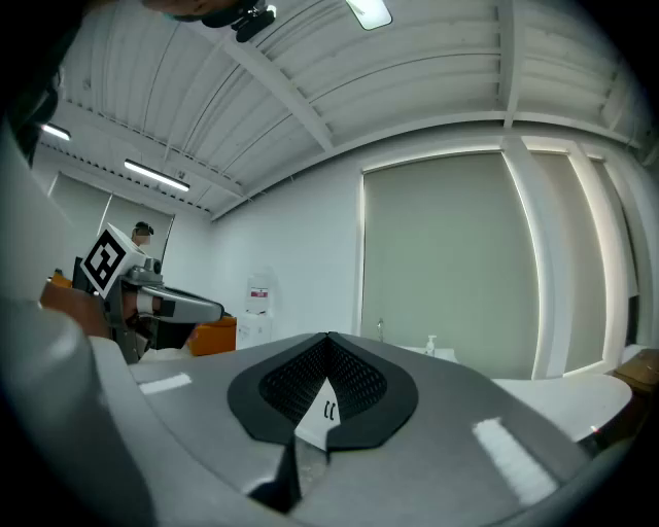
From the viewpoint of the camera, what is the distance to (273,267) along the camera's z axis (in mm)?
1867

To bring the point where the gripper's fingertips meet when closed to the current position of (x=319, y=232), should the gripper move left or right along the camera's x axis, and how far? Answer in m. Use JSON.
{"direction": "left", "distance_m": 0.102}

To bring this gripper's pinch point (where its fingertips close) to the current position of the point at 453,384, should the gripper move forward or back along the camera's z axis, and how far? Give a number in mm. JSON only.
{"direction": "back", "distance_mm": 65}

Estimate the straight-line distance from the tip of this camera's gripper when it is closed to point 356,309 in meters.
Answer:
1.281

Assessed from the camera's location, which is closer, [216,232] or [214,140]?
[214,140]

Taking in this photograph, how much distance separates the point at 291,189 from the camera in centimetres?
203.6

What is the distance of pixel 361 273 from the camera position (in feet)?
4.679

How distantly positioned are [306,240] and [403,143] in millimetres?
1459

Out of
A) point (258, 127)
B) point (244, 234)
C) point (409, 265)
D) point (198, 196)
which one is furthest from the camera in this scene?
point (198, 196)

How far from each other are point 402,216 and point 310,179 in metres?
1.241

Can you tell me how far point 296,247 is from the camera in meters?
1.733

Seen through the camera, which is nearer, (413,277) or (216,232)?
(413,277)

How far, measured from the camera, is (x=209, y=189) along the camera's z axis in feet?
8.370

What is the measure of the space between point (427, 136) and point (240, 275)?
3039mm

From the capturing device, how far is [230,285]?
242.2 centimetres

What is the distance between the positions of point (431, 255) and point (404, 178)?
84.3cm

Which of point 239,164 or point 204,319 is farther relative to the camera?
point 239,164

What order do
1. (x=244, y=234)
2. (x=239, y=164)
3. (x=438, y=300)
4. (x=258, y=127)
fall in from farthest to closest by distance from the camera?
(x=244, y=234)
(x=239, y=164)
(x=258, y=127)
(x=438, y=300)

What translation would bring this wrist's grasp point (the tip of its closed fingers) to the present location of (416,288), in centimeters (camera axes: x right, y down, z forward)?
(71.1, 18.7, 106.0)

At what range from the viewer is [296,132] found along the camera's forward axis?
59.10 inches

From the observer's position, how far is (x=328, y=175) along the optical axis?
1.725 metres

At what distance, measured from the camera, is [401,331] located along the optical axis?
1.147 m

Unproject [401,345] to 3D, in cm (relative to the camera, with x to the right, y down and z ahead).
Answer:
(58.2, 70.7, 112.1)

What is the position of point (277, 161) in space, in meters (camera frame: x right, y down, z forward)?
(-0.752, -1.405, 1.951)

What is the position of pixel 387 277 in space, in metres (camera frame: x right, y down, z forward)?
(0.502, 0.158, 1.309)

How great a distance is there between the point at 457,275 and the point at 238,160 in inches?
117.25

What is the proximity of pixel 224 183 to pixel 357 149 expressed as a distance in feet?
7.342
